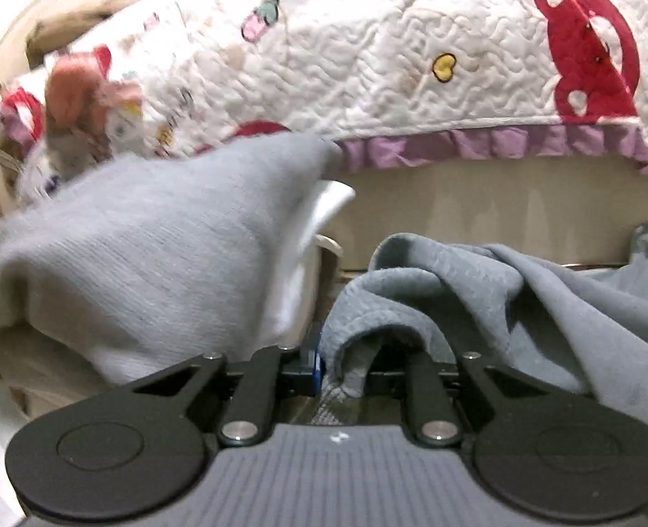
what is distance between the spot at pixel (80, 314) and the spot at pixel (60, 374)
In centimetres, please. 9
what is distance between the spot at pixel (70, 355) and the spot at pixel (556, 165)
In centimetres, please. 58
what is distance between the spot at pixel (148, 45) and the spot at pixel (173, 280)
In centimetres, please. 60
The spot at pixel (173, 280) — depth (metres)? 0.13
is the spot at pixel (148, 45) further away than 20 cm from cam Yep.
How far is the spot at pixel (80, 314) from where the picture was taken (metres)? 0.11
